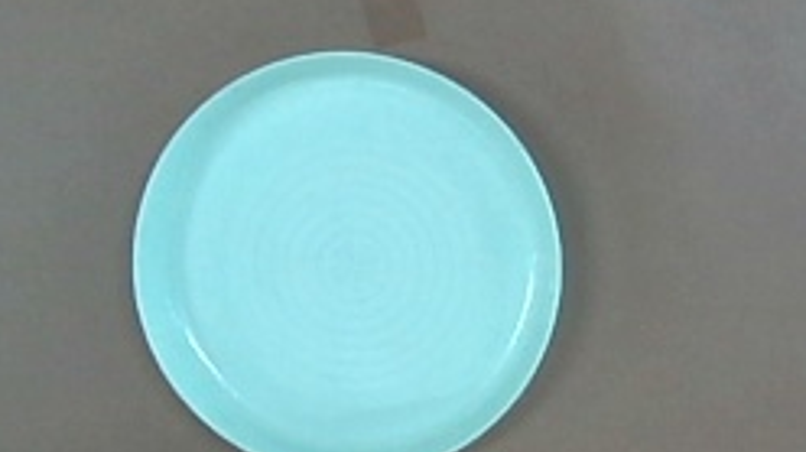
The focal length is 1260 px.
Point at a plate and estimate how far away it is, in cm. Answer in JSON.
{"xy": [349, 242], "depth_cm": 56.0}
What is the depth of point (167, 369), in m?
0.56
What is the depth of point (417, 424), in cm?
56.9
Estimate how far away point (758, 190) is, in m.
0.56
